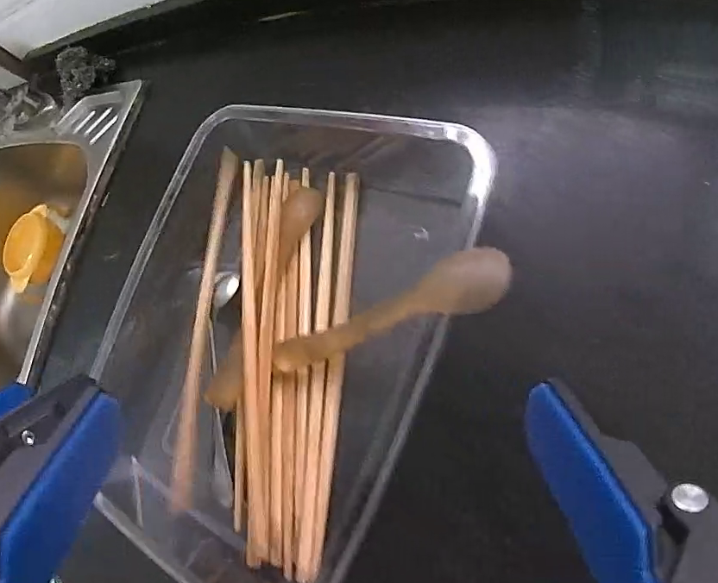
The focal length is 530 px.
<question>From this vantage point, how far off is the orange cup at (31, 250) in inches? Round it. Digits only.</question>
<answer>27</answer>
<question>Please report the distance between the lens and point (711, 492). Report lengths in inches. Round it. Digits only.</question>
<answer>8</answer>
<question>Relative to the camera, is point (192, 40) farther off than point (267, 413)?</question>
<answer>yep</answer>
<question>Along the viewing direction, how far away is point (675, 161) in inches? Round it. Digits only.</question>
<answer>9</answer>
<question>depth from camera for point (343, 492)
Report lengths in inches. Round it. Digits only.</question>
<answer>11</answer>
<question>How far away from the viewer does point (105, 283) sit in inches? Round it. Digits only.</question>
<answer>16</answer>
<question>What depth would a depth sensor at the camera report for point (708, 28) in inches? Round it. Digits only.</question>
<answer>10</answer>
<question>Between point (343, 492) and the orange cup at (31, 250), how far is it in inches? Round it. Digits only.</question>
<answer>26</answer>
